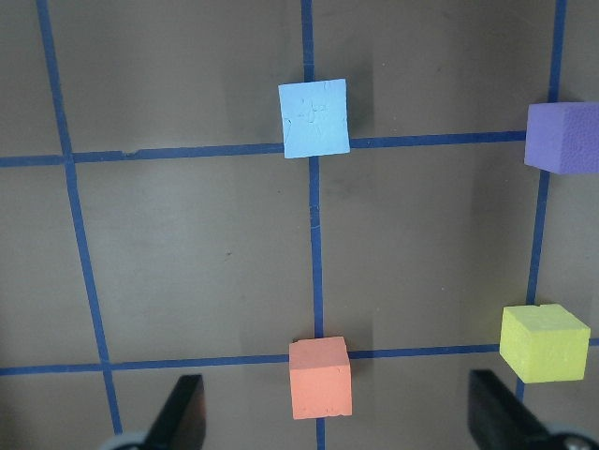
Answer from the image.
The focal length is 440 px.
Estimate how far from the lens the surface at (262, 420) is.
0.522 m
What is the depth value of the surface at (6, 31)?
0.403 m
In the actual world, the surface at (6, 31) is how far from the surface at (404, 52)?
0.375 m
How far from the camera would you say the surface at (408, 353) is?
0.501 m
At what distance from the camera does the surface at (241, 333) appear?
0.491 m
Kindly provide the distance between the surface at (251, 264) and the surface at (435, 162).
0.220 m
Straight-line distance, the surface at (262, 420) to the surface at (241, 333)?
0.118 m
